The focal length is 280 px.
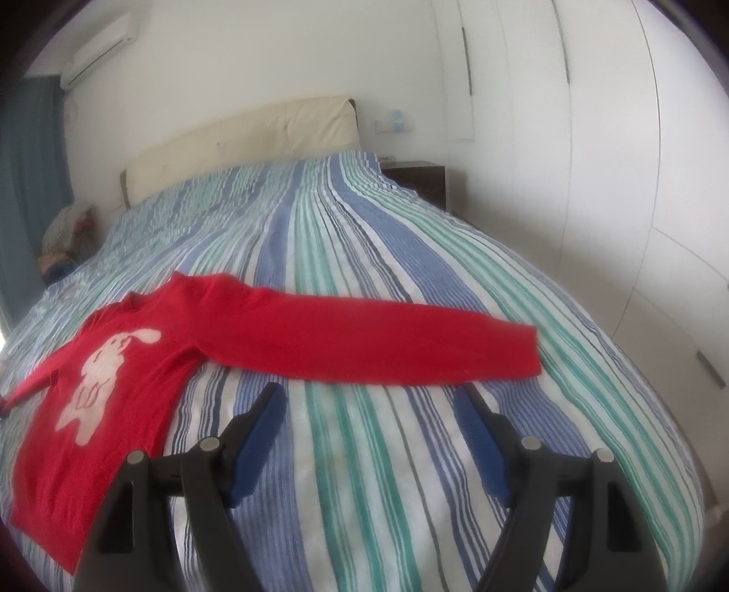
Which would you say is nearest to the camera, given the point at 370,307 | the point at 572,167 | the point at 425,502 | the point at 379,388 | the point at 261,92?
the point at 425,502

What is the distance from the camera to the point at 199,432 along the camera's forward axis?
0.627ft

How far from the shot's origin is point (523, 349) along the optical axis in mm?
224

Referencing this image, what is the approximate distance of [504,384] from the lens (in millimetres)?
205

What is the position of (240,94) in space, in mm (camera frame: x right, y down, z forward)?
(-811, -1385, 1247)

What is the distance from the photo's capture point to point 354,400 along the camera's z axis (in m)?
0.21

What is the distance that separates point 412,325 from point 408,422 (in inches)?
4.03

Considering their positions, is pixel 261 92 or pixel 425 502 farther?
pixel 261 92

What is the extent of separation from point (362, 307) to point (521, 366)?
6.71 inches

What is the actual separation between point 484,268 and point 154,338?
0.45 meters

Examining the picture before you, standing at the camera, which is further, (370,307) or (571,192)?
(571,192)

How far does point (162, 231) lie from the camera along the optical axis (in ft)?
3.25

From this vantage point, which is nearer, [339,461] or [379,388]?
[339,461]

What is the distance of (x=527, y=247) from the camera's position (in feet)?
3.81

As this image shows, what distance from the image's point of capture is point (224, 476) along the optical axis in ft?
0.20

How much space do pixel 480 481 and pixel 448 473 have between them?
22 millimetres

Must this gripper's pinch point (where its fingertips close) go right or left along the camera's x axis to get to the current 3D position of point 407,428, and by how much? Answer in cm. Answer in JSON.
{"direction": "right", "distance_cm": 2.7}

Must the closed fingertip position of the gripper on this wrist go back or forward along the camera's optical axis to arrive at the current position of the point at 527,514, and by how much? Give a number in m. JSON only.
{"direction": "back", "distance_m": 0.084}

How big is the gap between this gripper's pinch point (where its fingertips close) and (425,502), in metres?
0.09

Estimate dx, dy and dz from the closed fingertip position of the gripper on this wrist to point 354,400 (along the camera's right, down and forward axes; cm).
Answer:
(-1.2, 3.3, 8.6)

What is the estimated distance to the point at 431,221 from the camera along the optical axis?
1.564 feet

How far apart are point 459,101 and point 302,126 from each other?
3.223ft

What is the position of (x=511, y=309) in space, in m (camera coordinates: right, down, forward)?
(0.151, -0.004, 0.270)

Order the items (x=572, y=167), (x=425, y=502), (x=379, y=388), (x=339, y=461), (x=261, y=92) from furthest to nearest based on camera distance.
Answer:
(x=261, y=92)
(x=572, y=167)
(x=379, y=388)
(x=339, y=461)
(x=425, y=502)

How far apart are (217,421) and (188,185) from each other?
5.366ft

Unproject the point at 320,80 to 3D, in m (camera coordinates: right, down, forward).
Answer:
(-0.302, -1.464, 1.303)

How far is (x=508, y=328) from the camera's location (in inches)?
9.70
